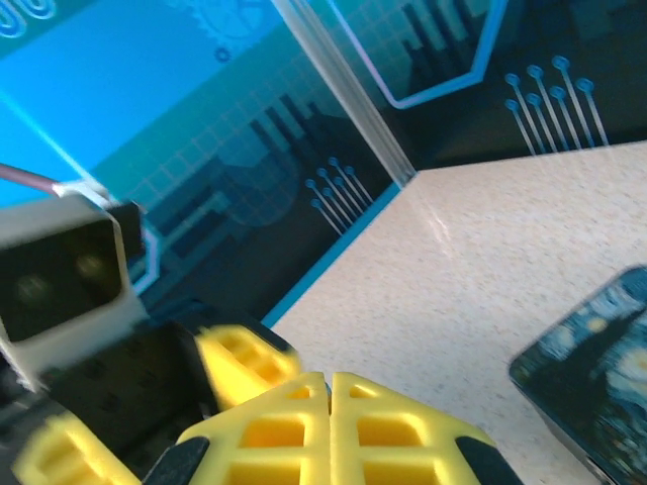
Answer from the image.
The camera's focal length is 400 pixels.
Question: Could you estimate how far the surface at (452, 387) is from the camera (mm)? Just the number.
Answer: 396

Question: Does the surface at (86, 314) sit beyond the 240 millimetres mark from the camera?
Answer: no

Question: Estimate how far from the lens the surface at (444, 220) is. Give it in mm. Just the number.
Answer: 651

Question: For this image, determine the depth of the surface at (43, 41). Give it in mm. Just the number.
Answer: 613

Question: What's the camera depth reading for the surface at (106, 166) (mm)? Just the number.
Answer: 667

